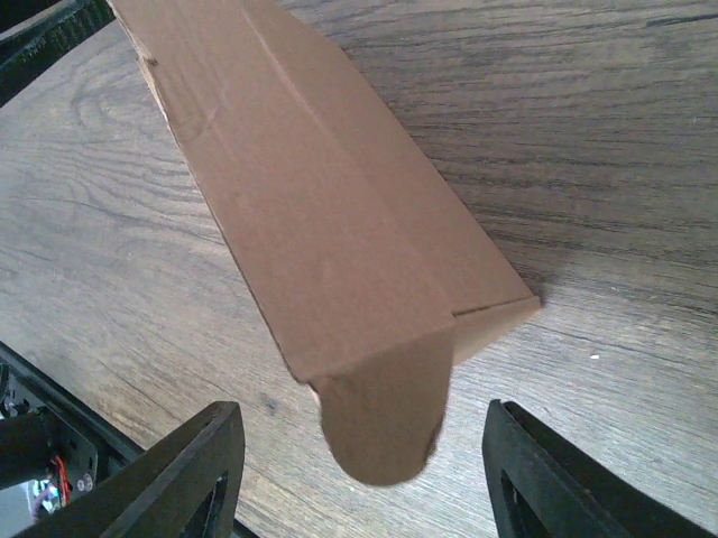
is the spot at pixel (x=691, y=368) further away than 3 inches from cam
Options: Yes | No
Answer: Yes
what is distance between the spot at pixel (x=404, y=522) and the spot at pixel (x=691, y=368)
Options: 4 inches | 6 inches | 16 inches | 10 inches
Answer: 6 inches
Depth estimate for the spot at pixel (x=204, y=274), please.
Options: 12 inches | 7 inches | 21 inches | 37 inches
Answer: 12 inches
Is the spot at pixel (x=404, y=522) in front of the spot at pixel (x=263, y=378), as seen from the camera?
Options: Yes | No
Answer: Yes
Which is at less depth: the spot at pixel (x=54, y=463) or the spot at pixel (x=198, y=418)?
Options: the spot at pixel (x=198, y=418) | the spot at pixel (x=54, y=463)
Answer: the spot at pixel (x=198, y=418)
What depth does the camera see the spot at pixel (x=186, y=319) at?
Options: 3 inches | 13 inches | 6 inches
Answer: 13 inches
The spot at pixel (x=198, y=418) is how far from the spot at pixel (x=54, y=463)?
Options: 9 inches | 18 inches | 12 inches | 6 inches
Answer: 18 inches
Distance of the spot at pixel (x=204, y=274) relative to the spot at pixel (x=263, y=378)?
Options: 3 inches | 7 inches
Answer: 3 inches
